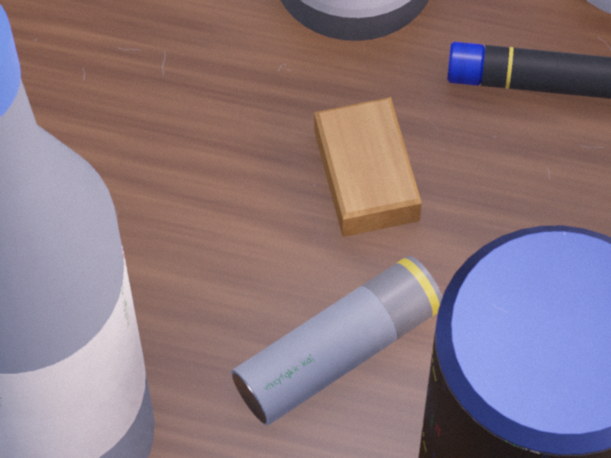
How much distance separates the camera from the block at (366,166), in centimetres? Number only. 66.5
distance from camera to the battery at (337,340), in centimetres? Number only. 63.1
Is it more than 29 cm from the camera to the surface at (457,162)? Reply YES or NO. YES
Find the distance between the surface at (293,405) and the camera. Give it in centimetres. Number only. 63.1
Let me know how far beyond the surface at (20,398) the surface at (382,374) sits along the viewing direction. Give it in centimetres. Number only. 11.0
